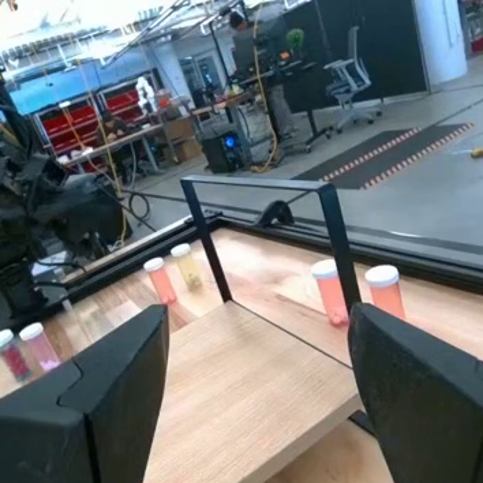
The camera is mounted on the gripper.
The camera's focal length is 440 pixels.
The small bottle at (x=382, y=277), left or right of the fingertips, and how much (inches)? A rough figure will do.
4 to the right

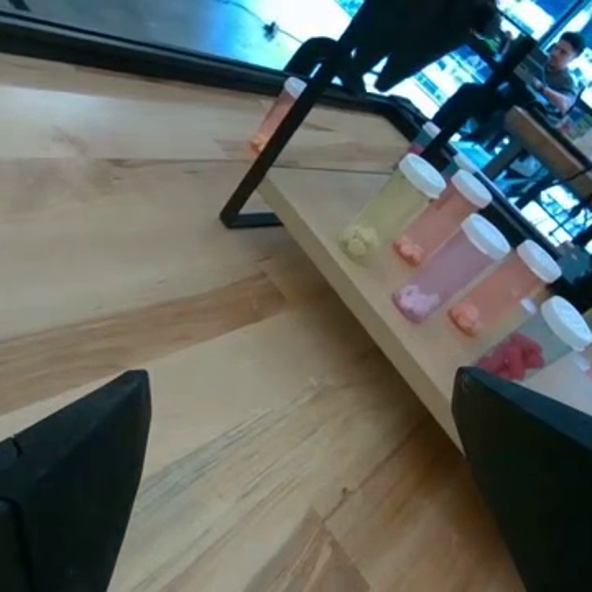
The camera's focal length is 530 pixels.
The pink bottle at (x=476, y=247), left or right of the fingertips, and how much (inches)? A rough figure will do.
4 to the right

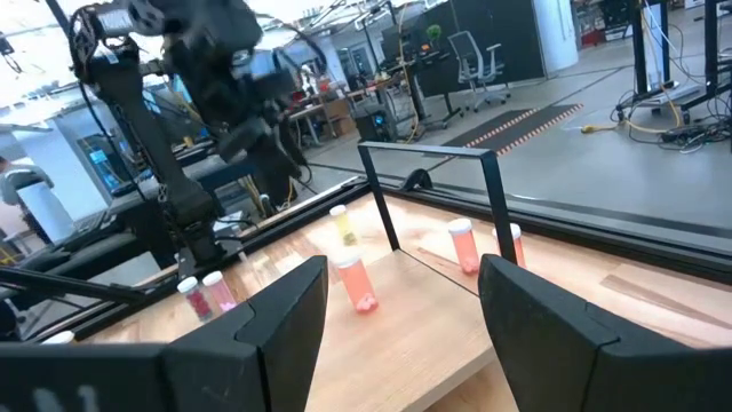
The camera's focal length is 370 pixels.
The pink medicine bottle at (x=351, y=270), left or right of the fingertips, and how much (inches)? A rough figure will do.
1 to the left

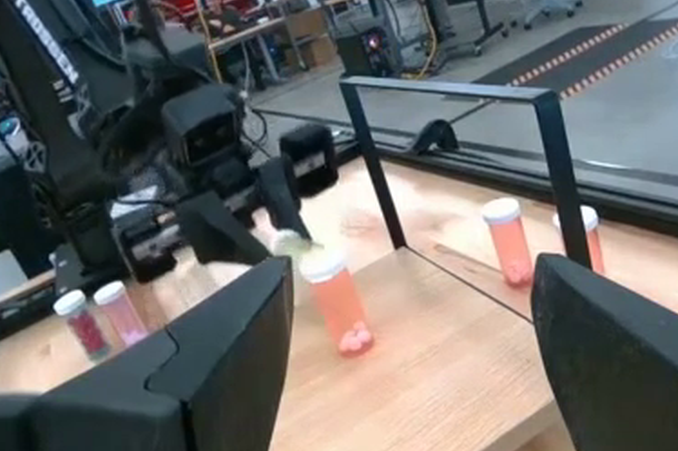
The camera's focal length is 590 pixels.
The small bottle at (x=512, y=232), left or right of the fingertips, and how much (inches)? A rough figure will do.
4 to the right

